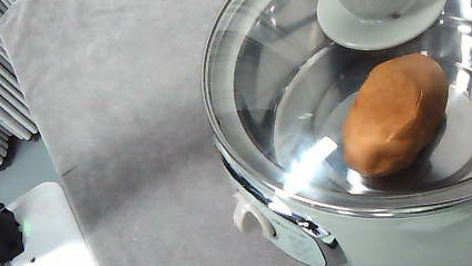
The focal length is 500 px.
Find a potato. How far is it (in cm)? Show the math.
Position in the image: (395, 115)
Edge pixels: (363, 176), (429, 57)
Apparent size = √((429 − 363)² + (176 − 57)²) = 136 px
Physical size ≈ 9.0 cm
Depth = focal length × physical size / apparent size = 500 × 9.0 / 136 = 33.1 cm
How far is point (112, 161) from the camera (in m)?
0.514
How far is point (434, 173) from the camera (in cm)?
36.1
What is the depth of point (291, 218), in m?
0.295
